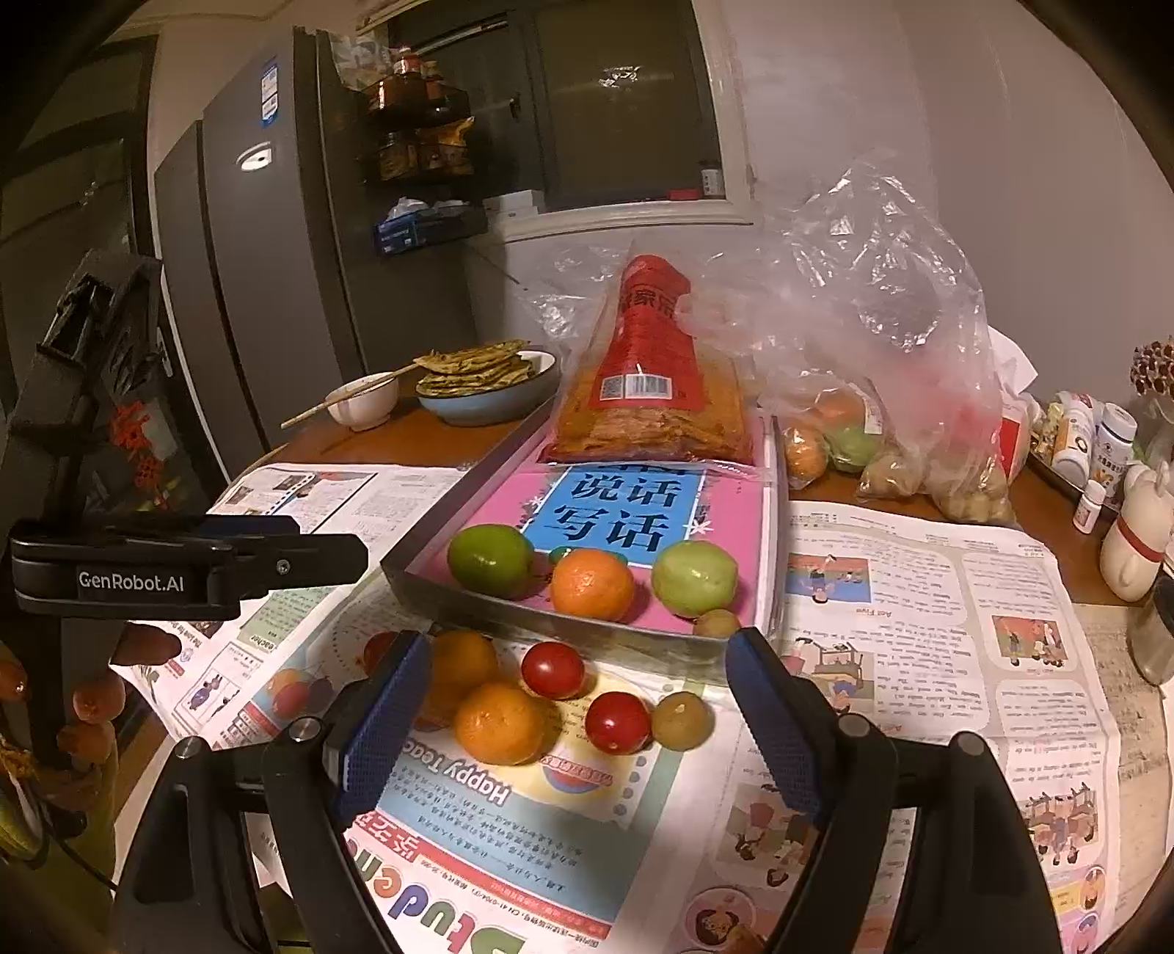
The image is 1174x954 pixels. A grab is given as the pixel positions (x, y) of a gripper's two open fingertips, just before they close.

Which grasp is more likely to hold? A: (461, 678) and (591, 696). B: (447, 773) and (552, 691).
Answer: B

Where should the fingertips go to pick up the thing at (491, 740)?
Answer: [[447, 764], [564, 708]]

